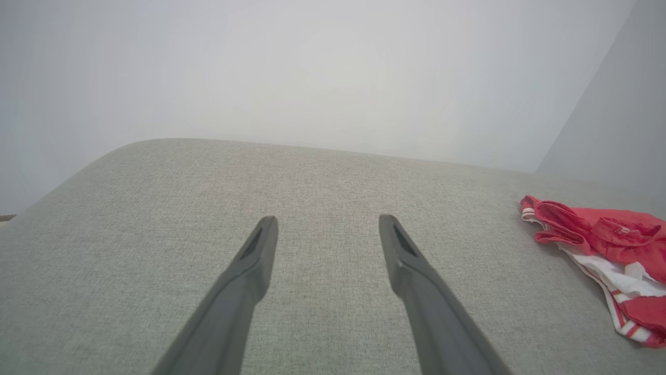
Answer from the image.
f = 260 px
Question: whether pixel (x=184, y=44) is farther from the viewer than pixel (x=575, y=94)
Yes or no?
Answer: no

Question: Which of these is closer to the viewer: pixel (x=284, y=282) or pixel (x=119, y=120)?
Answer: pixel (x=284, y=282)

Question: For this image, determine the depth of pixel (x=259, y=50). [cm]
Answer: about 52 cm

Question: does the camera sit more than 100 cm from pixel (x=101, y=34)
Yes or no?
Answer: no

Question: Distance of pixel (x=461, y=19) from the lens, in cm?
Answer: about 51 cm

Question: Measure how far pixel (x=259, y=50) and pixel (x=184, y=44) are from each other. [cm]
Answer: about 15 cm

